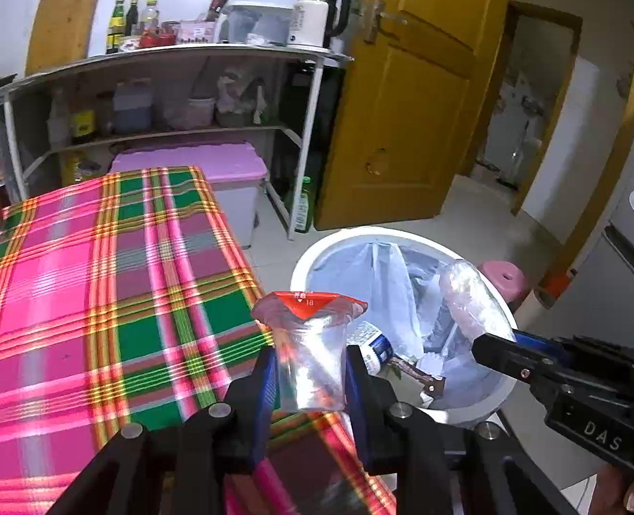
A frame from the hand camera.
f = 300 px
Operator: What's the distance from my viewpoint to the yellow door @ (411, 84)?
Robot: About 99.0 cm.
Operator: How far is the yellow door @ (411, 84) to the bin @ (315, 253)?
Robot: About 104.8 cm.
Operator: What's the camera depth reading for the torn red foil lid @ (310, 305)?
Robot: About 10.7 cm.
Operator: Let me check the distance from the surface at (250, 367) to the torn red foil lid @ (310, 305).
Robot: About 11.2 cm.
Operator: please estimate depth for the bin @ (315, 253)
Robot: About 29.5 cm.
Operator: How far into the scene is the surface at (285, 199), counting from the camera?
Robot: About 126.4 cm.
